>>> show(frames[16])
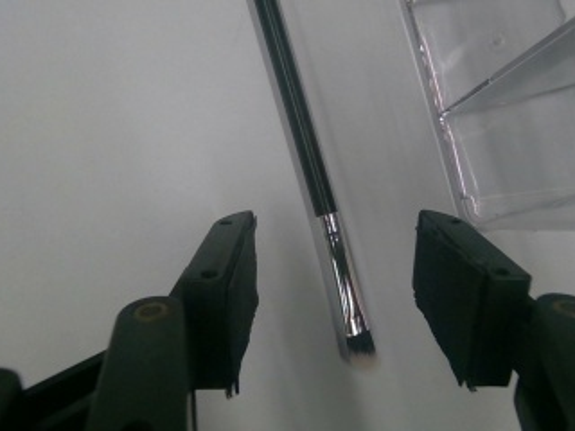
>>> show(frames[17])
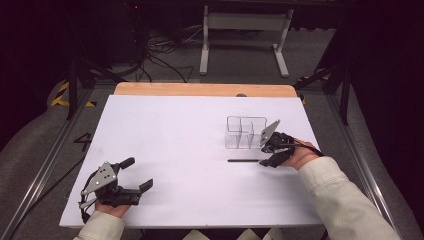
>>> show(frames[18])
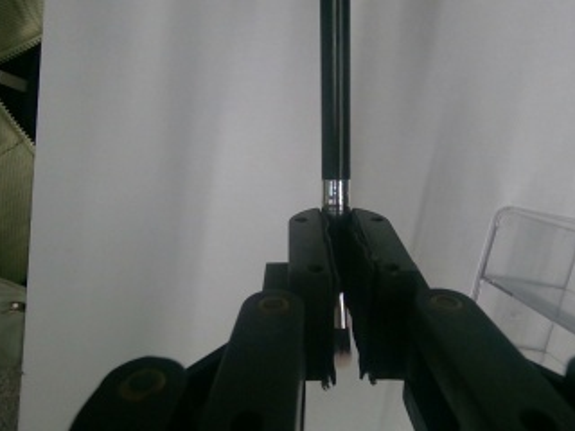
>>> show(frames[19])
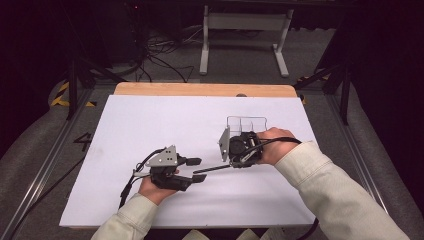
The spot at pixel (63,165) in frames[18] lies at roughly 20.0 cm from the camera.
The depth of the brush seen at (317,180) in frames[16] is 13.0 cm.
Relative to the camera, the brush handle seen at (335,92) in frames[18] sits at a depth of 8.0 cm.
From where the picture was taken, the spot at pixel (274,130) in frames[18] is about 20.4 cm away.
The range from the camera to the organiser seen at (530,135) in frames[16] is 13.6 cm.
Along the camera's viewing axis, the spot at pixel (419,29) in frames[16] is 13.5 cm out.
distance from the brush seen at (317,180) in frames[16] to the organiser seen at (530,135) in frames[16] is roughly 8.0 cm
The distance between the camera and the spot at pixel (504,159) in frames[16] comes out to 13.6 cm.
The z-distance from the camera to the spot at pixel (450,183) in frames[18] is 21.6 cm.
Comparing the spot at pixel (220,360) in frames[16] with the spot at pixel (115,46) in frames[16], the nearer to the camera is the spot at pixel (220,360) in frames[16].
